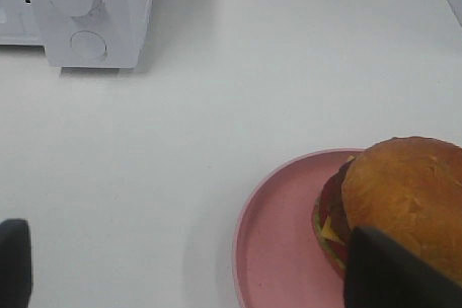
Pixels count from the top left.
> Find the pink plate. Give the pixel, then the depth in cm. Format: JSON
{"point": [285, 278], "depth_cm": 36}
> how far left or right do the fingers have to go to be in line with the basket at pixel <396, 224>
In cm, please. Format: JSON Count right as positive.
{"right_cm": null}
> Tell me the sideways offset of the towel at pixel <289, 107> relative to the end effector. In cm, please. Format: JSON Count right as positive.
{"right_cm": null}
